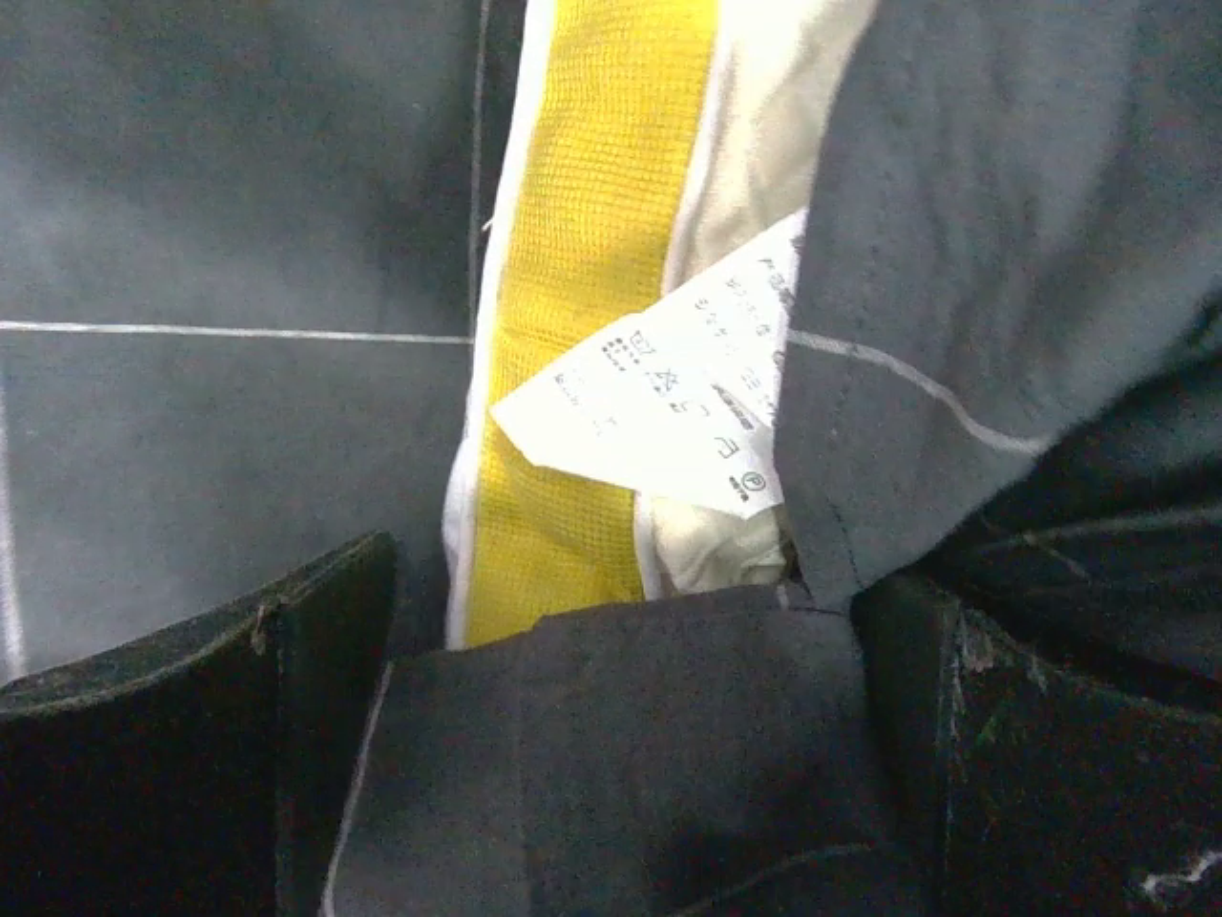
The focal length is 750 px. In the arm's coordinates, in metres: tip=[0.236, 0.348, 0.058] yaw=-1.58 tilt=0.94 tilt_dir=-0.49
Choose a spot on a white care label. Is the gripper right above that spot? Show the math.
White care label: at (711, 339)
Going straight down, the gripper lands at: (617, 548)
Gap right in the image ≈ -0.010 m, after correcting for the viewing angle (in raw pixels, the point is right of the landing spot)
Gap up in the image ≈ 0.038 m
Image right, in the arm's axes = (cos(yaw), sin(yaw)) = (cos(-1.58), sin(-1.58)) = (-0.009, -1.000)
Image up, in the arm's axes = (-sin(yaw), cos(yaw)) = (1.000, -0.009)
Move = gap right × image right + gap up × image up = -0.010 × (-0.009, -1.000) + 0.038 × (1.000, -0.009) = (0.038, 0.010) m
Target = tip + move = (0.236, 0.348) + (0.038, 0.010) = (0.274, 0.358) m
Distance to move = √(0.038² + 0.010²) = 0.039 m
Lined up (within 0.02 m)? 0.039 ≥ 0.02, so no
